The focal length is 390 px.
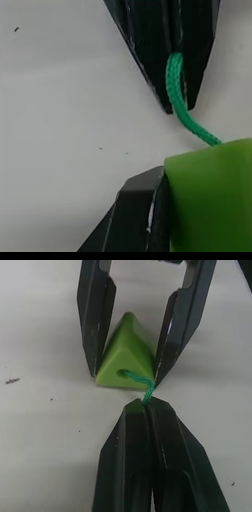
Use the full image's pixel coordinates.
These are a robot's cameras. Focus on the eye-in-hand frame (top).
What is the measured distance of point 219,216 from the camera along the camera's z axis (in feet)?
0.26

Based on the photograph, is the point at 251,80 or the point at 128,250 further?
the point at 251,80

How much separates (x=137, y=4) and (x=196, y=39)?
0.048 ft

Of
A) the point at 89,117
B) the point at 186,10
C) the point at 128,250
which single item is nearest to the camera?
the point at 128,250

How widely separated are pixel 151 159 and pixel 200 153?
1.9cm

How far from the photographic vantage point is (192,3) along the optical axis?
8.4 cm

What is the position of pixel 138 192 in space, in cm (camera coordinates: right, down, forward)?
(0.3, 1.3, 7.8)

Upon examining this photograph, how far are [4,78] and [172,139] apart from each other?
4.9 centimetres

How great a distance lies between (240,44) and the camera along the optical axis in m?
0.10

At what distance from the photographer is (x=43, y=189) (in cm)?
10.4

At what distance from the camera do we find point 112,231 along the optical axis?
0.225 ft

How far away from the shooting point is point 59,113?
10.9 cm

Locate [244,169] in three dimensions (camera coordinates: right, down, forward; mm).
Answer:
(24, 9, 76)

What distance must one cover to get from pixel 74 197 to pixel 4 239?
0.02m

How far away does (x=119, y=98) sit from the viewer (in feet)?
0.35

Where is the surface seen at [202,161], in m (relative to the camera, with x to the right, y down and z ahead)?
(0.017, 0.008, 0.084)

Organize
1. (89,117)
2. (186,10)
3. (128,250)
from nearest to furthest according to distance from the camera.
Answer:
(128,250)
(186,10)
(89,117)

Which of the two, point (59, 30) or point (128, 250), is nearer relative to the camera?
point (128, 250)

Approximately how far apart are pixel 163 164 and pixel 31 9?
0.06m

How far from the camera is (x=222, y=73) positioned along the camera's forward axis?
10.2cm

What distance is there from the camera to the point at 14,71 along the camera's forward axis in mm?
114

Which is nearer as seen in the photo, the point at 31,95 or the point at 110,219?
the point at 110,219

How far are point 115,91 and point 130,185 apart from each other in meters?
0.03
